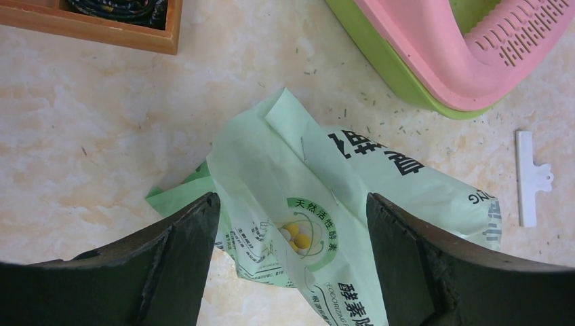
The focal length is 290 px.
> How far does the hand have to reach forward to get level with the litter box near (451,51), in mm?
about 167 mm
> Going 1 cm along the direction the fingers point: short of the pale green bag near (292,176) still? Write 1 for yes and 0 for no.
1
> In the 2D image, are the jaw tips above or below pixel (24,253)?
above
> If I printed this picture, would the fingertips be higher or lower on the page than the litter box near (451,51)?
lower
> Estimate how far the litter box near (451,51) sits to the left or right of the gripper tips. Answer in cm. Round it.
right 15 cm
